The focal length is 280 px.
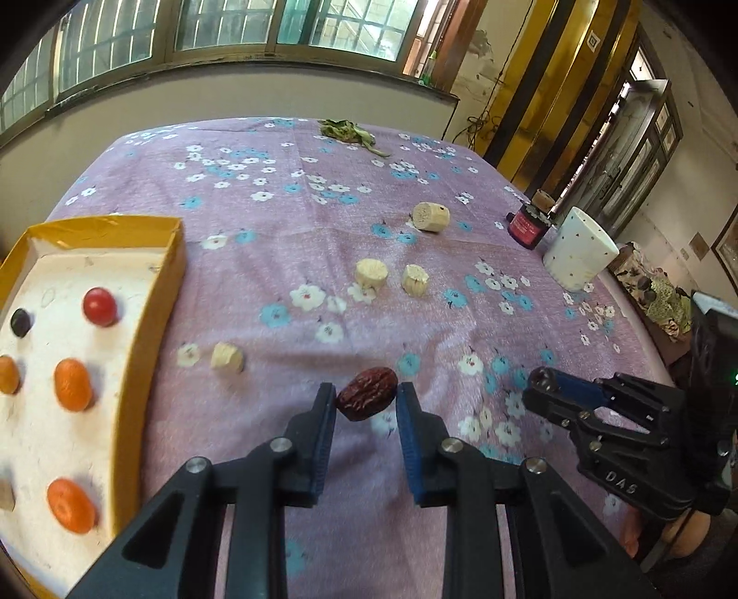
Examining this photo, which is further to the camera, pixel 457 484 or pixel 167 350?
pixel 167 350

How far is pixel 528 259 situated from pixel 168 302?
0.433 m

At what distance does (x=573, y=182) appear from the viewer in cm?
173.6

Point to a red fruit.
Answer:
(99, 307)

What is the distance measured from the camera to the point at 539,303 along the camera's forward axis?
30.4 cm

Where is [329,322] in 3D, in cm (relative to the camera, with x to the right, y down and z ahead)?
(-2.6, 0.4, 20.9)

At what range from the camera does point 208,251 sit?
0.732 ft

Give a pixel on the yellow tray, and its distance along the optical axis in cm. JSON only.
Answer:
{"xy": [173, 258], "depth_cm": 17.3}

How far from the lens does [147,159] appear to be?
11.26 inches

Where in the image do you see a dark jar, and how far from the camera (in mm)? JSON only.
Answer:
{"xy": [528, 226], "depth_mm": 360}

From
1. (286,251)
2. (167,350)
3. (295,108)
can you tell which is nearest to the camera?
(167,350)

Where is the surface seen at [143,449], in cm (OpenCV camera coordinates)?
(-13.5, 8.1, 12.0)

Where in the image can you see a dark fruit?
(21,321)

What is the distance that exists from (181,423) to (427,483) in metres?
0.150

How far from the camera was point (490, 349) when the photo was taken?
236 mm

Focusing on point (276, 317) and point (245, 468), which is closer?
point (245, 468)

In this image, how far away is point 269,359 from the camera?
0.181 meters

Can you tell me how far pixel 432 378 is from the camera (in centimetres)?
20.2

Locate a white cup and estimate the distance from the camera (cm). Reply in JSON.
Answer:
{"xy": [579, 256], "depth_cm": 30.4}

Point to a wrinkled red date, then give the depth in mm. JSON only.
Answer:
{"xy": [368, 392], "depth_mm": 118}

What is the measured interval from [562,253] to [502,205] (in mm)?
174

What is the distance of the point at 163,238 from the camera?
19.4 centimetres

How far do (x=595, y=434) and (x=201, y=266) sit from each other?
0.307 m
